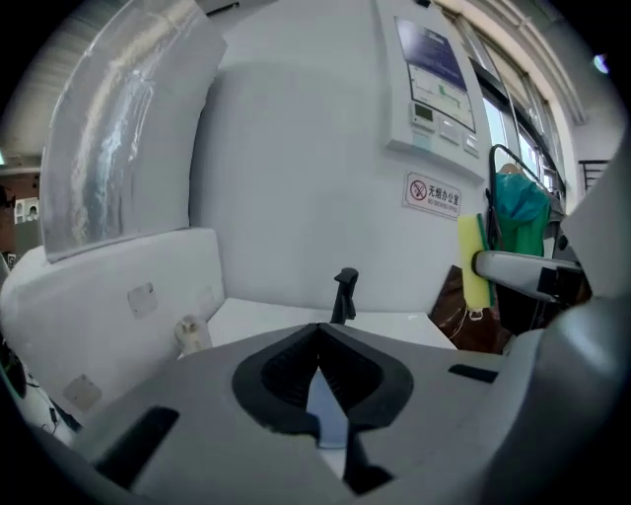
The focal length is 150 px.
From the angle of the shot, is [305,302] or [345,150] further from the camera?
[305,302]

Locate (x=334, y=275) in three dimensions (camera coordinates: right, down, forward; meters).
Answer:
(0.058, 0.077, 0.459)

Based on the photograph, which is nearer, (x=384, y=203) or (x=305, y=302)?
(x=384, y=203)

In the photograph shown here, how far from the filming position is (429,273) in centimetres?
46.4

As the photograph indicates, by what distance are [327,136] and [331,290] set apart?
0.475 m

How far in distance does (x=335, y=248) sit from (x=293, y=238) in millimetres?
130

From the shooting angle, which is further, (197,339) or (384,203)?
(384,203)

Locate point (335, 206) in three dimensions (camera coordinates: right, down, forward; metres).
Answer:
(0.057, -0.129, 0.420)

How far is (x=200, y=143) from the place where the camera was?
14.20 inches

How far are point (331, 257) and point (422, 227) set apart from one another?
0.323m

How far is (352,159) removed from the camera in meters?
0.391

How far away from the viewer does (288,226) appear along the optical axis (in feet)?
1.404

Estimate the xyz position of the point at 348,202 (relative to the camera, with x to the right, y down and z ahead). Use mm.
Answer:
(94, -142, 418)

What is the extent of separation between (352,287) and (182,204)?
0.501 metres

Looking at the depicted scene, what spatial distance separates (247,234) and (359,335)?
1.414 feet

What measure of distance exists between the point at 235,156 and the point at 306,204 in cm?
27.3

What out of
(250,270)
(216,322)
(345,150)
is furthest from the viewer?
(250,270)

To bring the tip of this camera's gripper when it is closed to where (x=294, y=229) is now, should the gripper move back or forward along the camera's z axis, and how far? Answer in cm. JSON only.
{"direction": "forward", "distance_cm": 32.0}

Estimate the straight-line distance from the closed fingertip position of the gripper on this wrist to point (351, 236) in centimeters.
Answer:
35.6

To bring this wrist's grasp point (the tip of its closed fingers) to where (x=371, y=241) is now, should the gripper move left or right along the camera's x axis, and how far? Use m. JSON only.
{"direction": "right", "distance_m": 0.161}

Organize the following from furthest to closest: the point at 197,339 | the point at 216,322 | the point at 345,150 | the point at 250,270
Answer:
the point at 250,270, the point at 345,150, the point at 216,322, the point at 197,339

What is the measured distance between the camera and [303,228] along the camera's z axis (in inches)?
16.93

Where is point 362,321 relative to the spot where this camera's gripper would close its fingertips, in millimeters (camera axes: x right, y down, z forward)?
(135, 165, 317)

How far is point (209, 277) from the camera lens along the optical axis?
1.234ft

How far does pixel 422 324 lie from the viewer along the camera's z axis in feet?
1.376

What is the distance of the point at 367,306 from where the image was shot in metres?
0.482

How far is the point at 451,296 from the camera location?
0.437 metres
